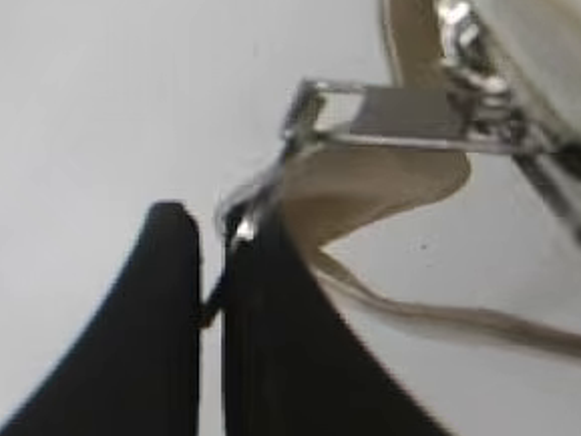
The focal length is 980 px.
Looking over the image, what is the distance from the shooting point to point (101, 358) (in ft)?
0.28

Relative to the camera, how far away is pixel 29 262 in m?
0.26

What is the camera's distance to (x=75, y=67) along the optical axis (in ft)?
0.90

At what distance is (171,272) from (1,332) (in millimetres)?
174

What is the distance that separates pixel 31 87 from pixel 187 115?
57mm

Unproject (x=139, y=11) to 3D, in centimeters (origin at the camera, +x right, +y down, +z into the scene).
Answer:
(-4.2, -5.7, 26.8)

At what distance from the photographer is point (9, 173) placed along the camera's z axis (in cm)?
27.5

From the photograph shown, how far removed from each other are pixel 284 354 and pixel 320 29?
0.538 ft

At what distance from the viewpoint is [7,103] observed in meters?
0.28

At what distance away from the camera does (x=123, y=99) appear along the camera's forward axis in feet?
0.86

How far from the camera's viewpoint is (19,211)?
0.27 metres

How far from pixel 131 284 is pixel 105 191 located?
162 millimetres

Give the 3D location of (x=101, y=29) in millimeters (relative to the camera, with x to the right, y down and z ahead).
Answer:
(-54, -53, 274)

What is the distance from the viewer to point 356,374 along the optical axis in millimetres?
85

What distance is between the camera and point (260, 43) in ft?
0.81

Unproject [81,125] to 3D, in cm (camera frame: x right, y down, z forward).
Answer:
(-5.7, -2.5, 26.7)
